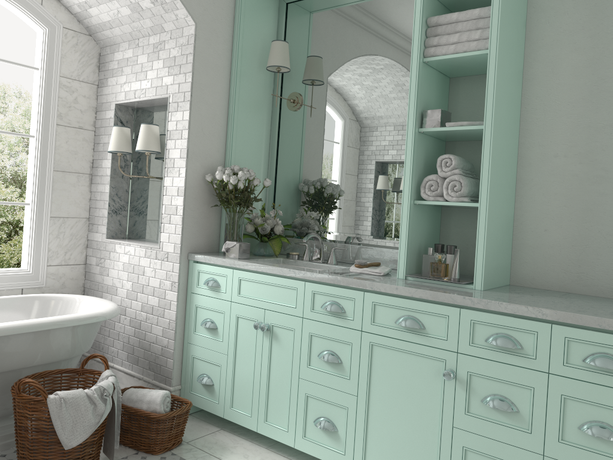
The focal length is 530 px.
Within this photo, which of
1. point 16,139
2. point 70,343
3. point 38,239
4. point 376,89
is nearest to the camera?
point 70,343

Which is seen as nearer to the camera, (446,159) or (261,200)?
(446,159)

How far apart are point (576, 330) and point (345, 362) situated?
1198 mm

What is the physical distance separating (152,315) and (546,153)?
9.30ft

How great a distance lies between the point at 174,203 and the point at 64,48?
5.37 ft

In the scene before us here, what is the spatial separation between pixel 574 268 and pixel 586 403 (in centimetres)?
90

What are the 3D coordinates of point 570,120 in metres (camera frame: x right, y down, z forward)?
(1.46, -0.48, 2.92)

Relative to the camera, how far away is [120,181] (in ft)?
14.2

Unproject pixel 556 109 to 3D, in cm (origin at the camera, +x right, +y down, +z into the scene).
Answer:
(140, -55, 297)

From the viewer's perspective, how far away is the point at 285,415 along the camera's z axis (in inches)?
124

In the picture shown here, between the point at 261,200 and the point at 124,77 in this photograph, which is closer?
the point at 261,200

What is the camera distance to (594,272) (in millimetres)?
2820

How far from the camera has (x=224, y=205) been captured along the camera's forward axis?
3.66 m

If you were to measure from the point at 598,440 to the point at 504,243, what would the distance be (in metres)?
1.11

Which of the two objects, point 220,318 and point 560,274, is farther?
point 220,318

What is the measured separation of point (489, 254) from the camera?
2796 millimetres

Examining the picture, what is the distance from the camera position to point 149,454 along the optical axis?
123 inches

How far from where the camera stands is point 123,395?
3235mm

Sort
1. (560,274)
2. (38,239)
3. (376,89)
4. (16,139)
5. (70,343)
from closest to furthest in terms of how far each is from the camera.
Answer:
(560,274)
(70,343)
(376,89)
(38,239)
(16,139)

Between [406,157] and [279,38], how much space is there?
1.80 metres

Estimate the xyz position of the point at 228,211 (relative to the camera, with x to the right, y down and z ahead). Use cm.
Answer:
(-58, 3, 395)

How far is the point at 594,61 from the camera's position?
2.86 metres

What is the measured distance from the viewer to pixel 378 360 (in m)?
2.78
